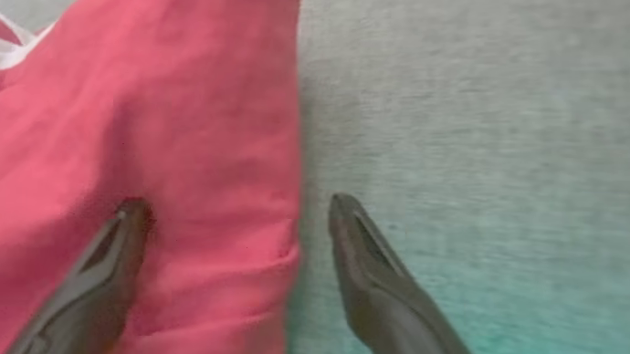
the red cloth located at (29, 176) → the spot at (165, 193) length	37 millimeters.
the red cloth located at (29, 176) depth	98 millimeters.
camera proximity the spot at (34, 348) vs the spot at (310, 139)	The spot at (34, 348).
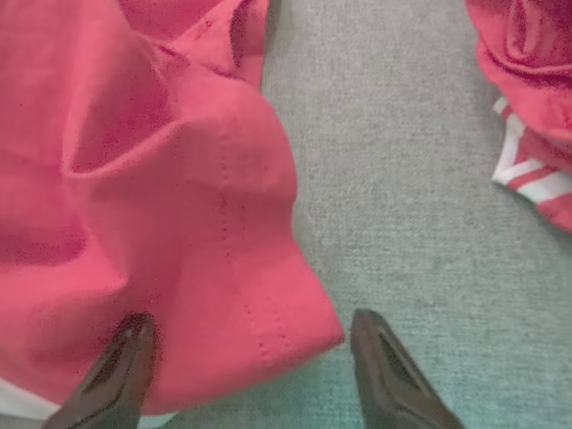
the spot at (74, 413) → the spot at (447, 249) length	107 millimeters.
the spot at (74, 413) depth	74 millimeters.
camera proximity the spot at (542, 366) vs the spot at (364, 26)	The spot at (542, 366).
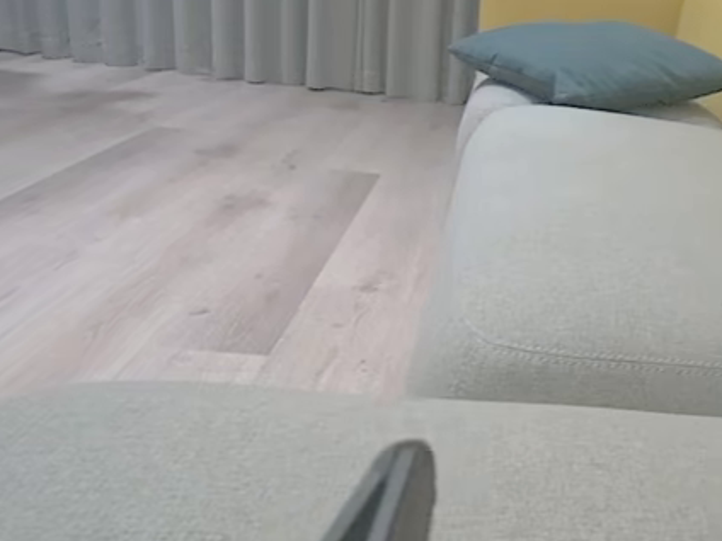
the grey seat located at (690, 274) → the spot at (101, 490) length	506 millimeters.
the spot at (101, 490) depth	387 millimeters.
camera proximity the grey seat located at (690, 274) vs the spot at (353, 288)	The grey seat located at (690, 274).
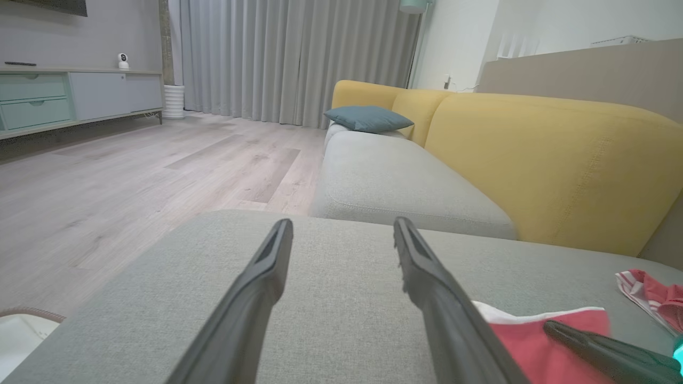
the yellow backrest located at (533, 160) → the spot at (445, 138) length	669 millimeters.
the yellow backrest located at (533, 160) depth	734 millimeters.
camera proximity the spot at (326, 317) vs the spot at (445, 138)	The spot at (326, 317).
